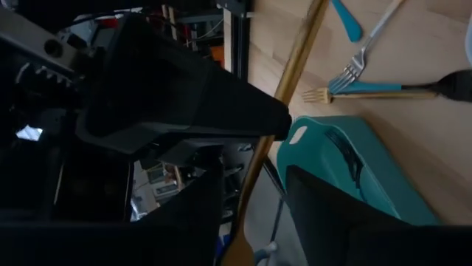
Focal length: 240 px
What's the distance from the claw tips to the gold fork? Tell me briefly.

295 millimeters from the fingertips.

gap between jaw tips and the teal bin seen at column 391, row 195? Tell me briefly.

I estimate 185 millimeters.

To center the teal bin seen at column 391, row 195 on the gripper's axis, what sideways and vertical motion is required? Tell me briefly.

You'd move 137 millimeters right and 76 millimeters down.

